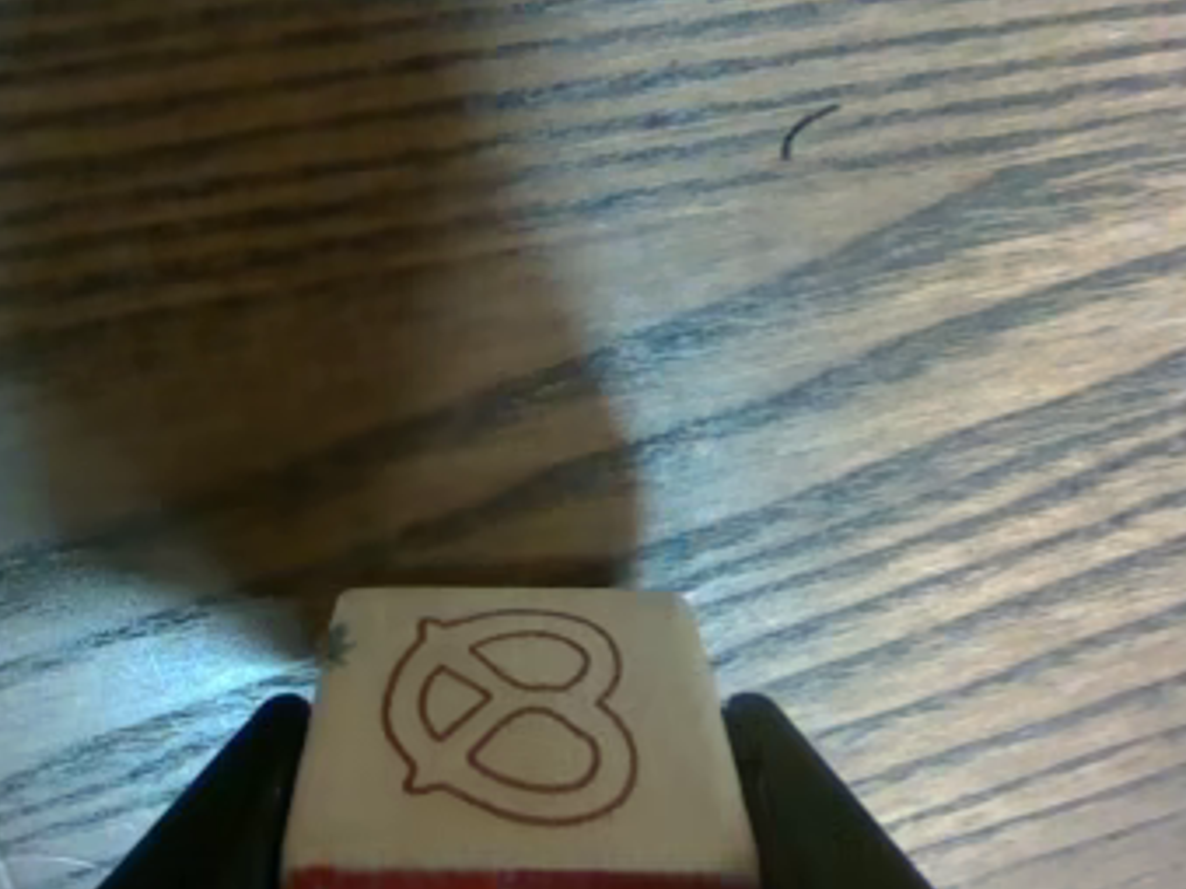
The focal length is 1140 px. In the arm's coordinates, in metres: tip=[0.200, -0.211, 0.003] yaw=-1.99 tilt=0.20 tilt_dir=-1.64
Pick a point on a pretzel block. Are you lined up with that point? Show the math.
Pretzel block: pixel (516, 820)
Going straight down, the gripper lands at: (462, 651)
Offset right in the picture: about -0.002 m
Offset up in the picture: about 0.012 m (as if seen from straight overhead; perspective puts the point's pixel below the landing spot)
Picture right, in the arm's axes = (cos(yaw), sin(yaw)) = (cos(-1.99), sin(-1.99)) = (-0.407, -0.913)
Picture up, in the arm's axes = (-sin(yaw), cos(yaw)) = (0.913, -0.407)
Move = offset right * picture right + offset up * picture up = -0.002 * (-0.407, -0.913) + 0.012 * (0.913, -0.407) = (0.012, -0.003) m
Goal = tip + move = (0.200, -0.211) + (0.012, -0.003) = (0.212, -0.214) m
Length of the move = sqrt(0.012^2 + (-0.003)^2) = 0.012 m
Lined up (within 0.02 m)? 0.012 < 0.02, so yes
